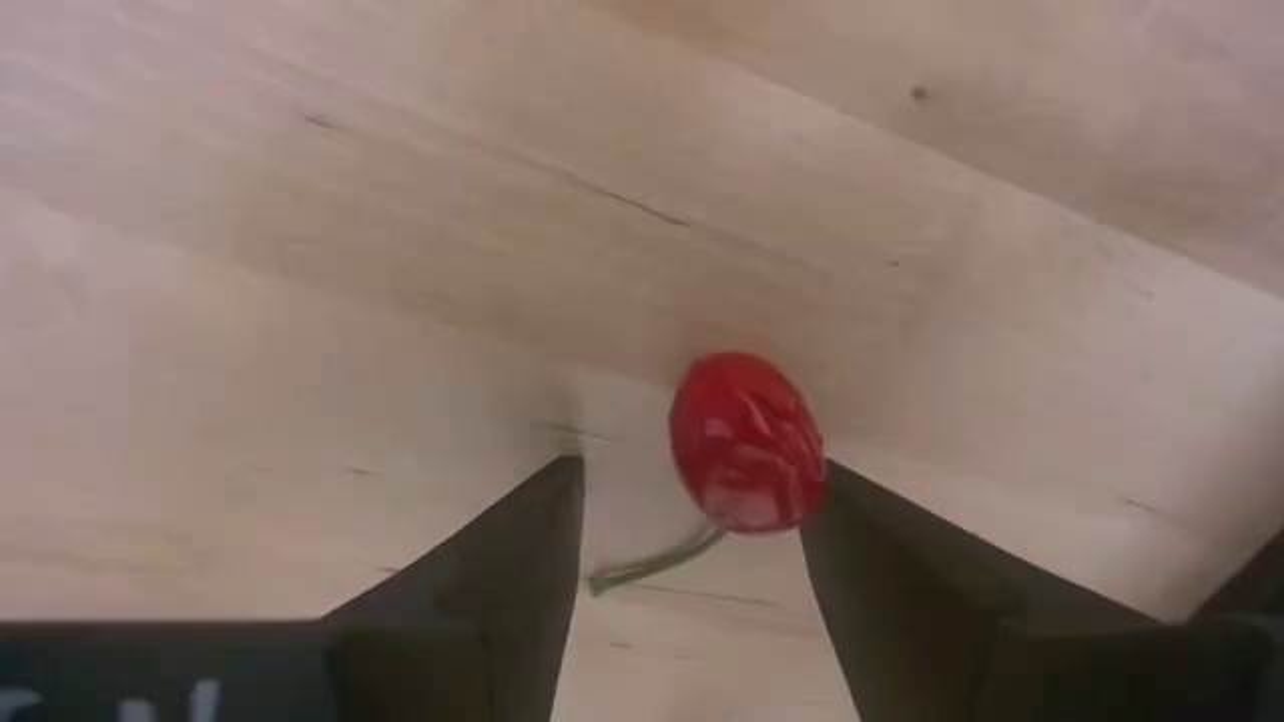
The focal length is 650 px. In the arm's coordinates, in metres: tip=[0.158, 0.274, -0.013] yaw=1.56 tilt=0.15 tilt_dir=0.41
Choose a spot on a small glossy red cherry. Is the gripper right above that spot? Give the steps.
Small glossy red cherry: at (747, 442)
Spot straight below the gripper: (700, 476)
Offset right in the picture ≈ 0.004 m
Offset up in the picture ≈ 0.016 m
Picture right, in the arm's axes = (cos(yaw), sin(yaw)) = (cos(1.56), sin(1.56)) = (0.011, 1.000)
Picture up, in the arm's axes = (-sin(yaw), cos(yaw)) = (-1.000, 0.011)
Move = offset right × picture right + offset up × picture up = 0.004 × (0.011, 1.000) + 0.016 × (-1.000, 0.011) = (-0.016, 0.004) m
Goal = tip + move = (0.158, 0.274) + (-0.016, 0.004) = (0.142, 0.278) m
Length of the move = √((-0.016)² + 0.004²) = 0.016 m
Lined up (within 0.02 m)? 0.016 < 0.02, so yes
